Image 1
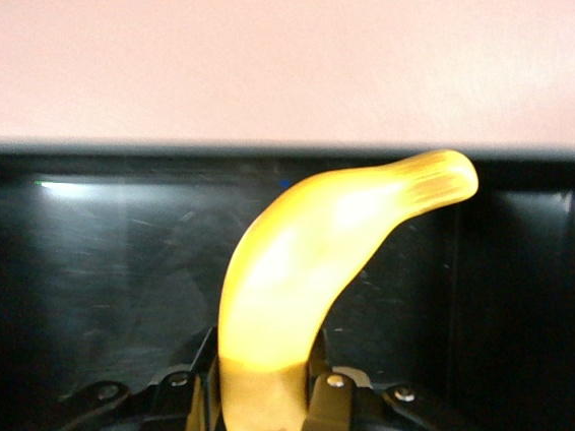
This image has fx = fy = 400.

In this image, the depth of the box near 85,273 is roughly 23.4 cm.
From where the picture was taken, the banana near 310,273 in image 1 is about 12.7 cm away.
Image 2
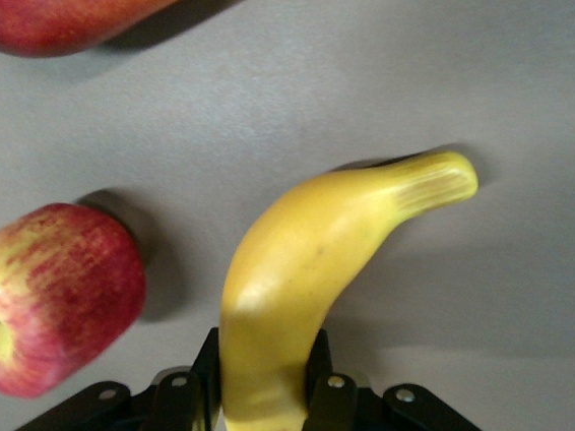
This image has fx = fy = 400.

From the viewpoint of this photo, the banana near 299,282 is 12.1 cm away.
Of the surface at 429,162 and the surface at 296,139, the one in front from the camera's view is the surface at 429,162.
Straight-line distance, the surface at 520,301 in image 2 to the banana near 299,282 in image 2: 8.5 cm.
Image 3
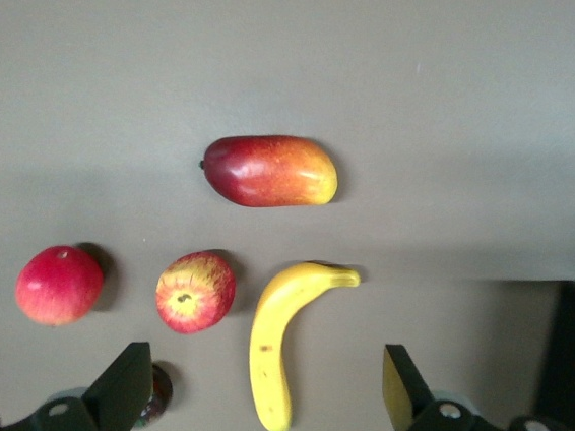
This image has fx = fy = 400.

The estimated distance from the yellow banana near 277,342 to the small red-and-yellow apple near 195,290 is 9.3 cm.
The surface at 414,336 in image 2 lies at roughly 16.0 cm from the camera.
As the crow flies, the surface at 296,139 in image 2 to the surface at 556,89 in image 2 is 8.4 cm.
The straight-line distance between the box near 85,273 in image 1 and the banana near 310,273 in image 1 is 16.7 cm.
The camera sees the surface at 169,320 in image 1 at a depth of 23.5 cm.
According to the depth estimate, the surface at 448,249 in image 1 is 22.5 cm from the camera.
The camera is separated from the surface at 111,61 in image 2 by 15.8 cm.
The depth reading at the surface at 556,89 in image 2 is 11.7 cm.
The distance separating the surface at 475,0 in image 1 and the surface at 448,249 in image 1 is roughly 14.0 cm.
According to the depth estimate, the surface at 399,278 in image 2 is 15.3 cm from the camera.
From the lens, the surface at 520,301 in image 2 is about 14.2 cm away.
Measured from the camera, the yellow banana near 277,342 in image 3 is 37.1 cm away.
